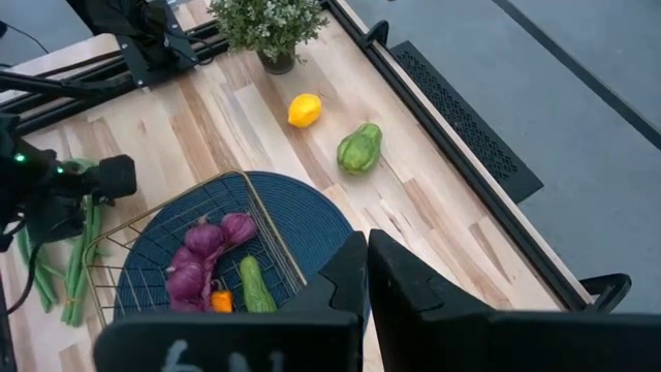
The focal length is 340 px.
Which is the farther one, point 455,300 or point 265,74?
point 265,74

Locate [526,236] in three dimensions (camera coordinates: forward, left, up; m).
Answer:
(0.523, -0.300, -0.075)

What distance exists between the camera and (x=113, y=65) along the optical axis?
0.672 m

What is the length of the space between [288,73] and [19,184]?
459 millimetres

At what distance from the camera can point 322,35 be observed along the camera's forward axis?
2.357 feet

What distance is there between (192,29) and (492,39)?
5.662 feet

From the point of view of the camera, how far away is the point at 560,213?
1.446 metres

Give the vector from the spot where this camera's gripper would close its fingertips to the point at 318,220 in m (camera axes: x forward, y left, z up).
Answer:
(0.441, 0.037, -0.035)

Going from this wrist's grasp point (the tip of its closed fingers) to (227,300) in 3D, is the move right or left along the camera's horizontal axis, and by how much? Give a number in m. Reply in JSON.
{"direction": "left", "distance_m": 0.160}

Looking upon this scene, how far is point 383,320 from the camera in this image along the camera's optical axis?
0.084 metres

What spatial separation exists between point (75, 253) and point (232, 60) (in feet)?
1.481

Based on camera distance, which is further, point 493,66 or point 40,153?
point 493,66

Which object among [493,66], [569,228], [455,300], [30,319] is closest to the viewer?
[455,300]

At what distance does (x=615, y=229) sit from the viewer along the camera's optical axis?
141.0 cm

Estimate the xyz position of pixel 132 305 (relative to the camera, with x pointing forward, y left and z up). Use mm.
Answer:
(499, 303, -176)

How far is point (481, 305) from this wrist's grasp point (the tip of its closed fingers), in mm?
51

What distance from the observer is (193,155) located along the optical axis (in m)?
0.604

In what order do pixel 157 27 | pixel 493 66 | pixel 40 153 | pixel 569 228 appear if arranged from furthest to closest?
pixel 493 66 > pixel 569 228 > pixel 157 27 > pixel 40 153

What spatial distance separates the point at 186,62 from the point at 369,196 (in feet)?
1.475

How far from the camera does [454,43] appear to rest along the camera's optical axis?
1863mm

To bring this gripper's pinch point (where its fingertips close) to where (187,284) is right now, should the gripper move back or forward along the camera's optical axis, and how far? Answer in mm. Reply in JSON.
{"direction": "forward", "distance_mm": 326}

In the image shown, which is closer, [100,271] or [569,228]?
[100,271]

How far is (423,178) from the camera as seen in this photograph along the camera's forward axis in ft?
1.902

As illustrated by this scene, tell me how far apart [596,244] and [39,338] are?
1.769 metres

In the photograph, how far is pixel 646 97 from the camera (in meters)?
1.683

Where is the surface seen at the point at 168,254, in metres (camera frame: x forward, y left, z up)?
(0.528, 0.263, -0.106)

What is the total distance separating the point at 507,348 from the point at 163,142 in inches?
26.67
